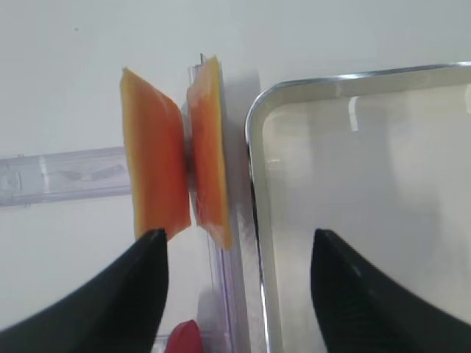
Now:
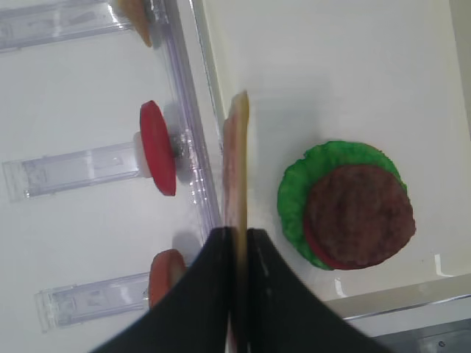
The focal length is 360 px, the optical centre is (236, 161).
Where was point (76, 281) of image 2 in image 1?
out of view
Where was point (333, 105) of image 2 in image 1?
hidden
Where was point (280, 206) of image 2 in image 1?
out of view
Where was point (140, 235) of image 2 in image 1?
out of view
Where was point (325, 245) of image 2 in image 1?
out of view
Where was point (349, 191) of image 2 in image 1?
out of view
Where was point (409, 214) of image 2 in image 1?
out of view
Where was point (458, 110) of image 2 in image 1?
out of view
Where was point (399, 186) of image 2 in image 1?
out of view
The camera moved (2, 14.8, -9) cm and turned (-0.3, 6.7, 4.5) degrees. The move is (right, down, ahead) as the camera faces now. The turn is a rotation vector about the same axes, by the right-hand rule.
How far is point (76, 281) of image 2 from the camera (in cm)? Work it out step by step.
Same point in image 1: out of view, so can't triangulate
Depth by eye ~ 34.8 cm
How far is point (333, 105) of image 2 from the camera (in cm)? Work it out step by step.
Same point in image 1: hidden, so can't triangulate
Depth by eye ~ 34.8 cm
